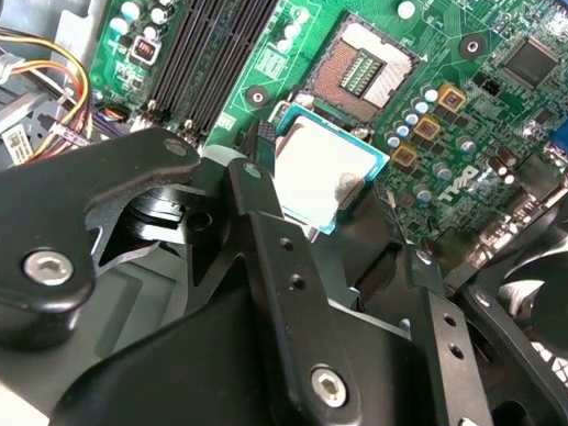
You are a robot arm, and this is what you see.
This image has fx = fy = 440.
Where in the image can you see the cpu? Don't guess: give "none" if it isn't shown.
column 321, row 169
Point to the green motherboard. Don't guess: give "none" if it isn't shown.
column 469, row 109
